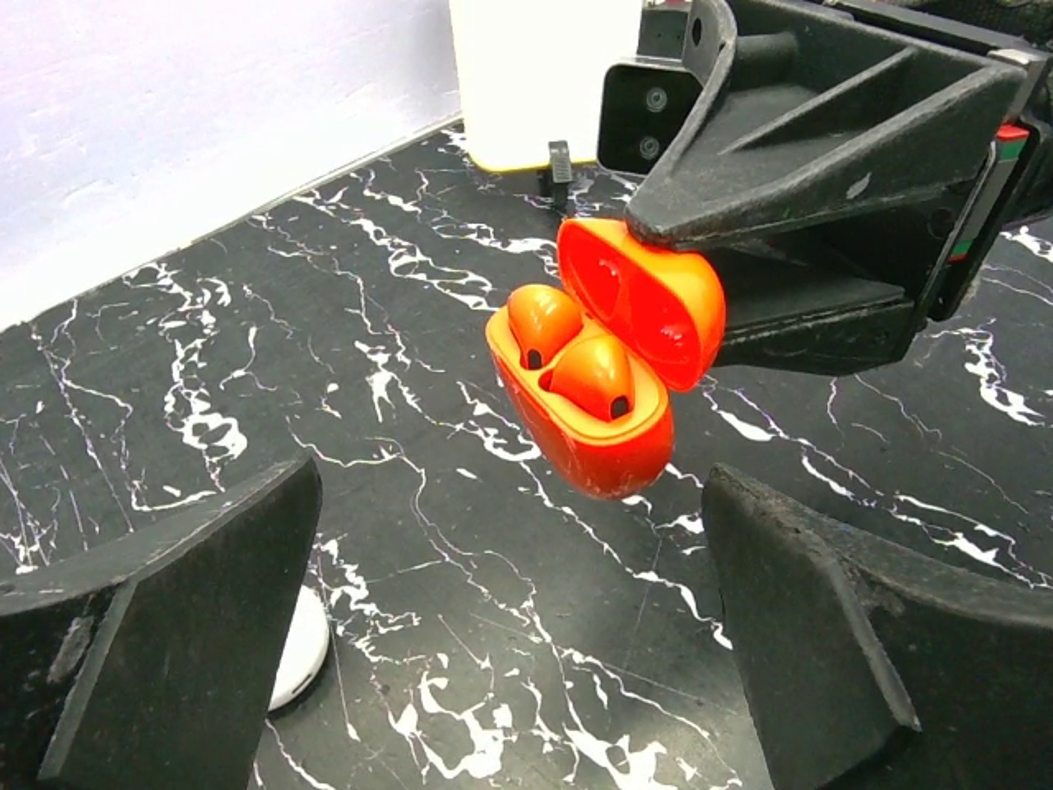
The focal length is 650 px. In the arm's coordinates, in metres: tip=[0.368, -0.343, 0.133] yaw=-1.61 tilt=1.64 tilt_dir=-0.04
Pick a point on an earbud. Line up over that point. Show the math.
Earbud: pixel (543, 313)
Going straight down, the gripper lands at: (506, 481)
Error right in the image ≈ 0.010 m
Error up in the image ≈ 0.009 m
Image right, in the arm's axes = (cos(yaw), sin(yaw)) = (cos(-1.61), sin(-1.61)) = (-0.039, -0.999)
Image up, in the arm's axes = (-sin(yaw), cos(yaw)) = (0.999, -0.039)
Move = error right × image right + error up × image up = 0.010 × (-0.039, -0.999) + 0.009 × (0.999, -0.039) = (0.009, -0.010) m
New position = tip + move = (0.368, -0.343) + (0.009, -0.010) = (0.377, -0.353) m
Distance to move = √(0.009² + (-0.010)²) = 0.013 m
Lined up before moving (within 0.02 m)? 0.013 < 0.02, so yes
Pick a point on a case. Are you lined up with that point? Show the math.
Case: pixel (634, 328)
Going straight down, the gripper lands at: (506, 481)
Error right in the image ≈ 0.027 m
Error up in the image ≈ 0.005 m
Image right, in the arm's axes = (cos(yaw), sin(yaw)) = (cos(-1.61), sin(-1.61)) = (-0.039, -0.999)
Image up, in the arm's axes = (-sin(yaw), cos(yaw)) = (0.999, -0.039)
Move = error right × image right + error up × image up = 0.027 × (-0.039, -0.999) + 0.005 × (0.999, -0.039) = (0.004, -0.027) m
New position = tip + move = (0.368, -0.343) + (0.004, -0.027) = (0.372, -0.370) m
Distance to move = √(0.004² + (-0.027)²) = 0.027 m
Lined up (within 0.02 m)? 0.027 ≥ 0.02, so no
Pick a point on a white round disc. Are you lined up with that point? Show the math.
White round disc: pixel (308, 629)
Going straight down, the gripper lands at: (506, 481)
Error right in the image ≈ -0.080 m
Error up in the image ≈ 0.013 m, after correcting for the viewing angle (in raw pixels, the point is below the landing spot)
Image right, in the arm's axes = (cos(yaw), sin(yaw)) = (cos(-1.61), sin(-1.61)) = (-0.039, -0.999)
Image up, in the arm's axes = (-sin(yaw), cos(yaw)) = (0.999, -0.039)
Move = error right × image right + error up × image up = -0.080 × (-0.039, -0.999) + 0.013 × (0.999, -0.039) = (0.016, 0.079) m
New position = tip + move = (0.368, -0.343) + (0.016, 0.079) = (0.384, -0.264) m
Distance to move = √(0.016² + 0.079²) = 0.081 m
Lined up (within 0.02 m)? 0.081 ≥ 0.02, so no
